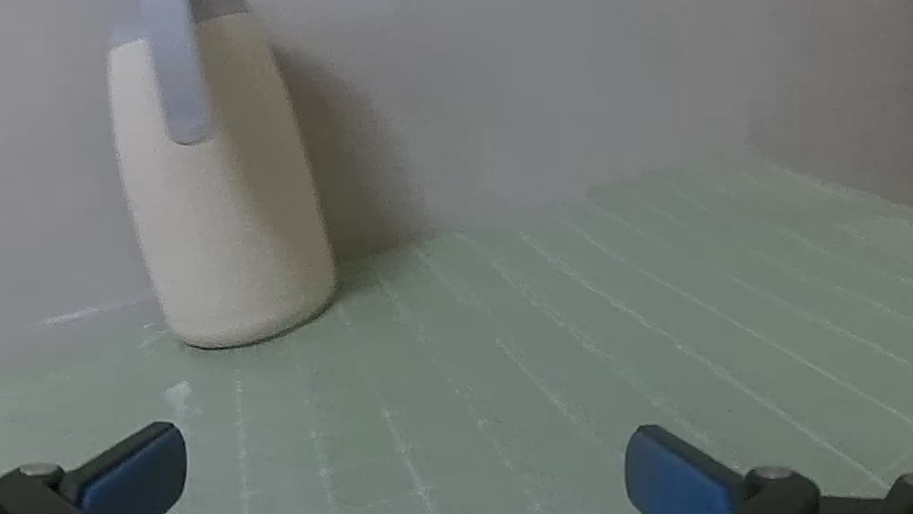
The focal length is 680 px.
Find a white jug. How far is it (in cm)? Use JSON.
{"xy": [212, 160], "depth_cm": 39.8}
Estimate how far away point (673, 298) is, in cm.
37.5
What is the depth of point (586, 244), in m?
0.485
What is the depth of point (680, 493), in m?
0.106
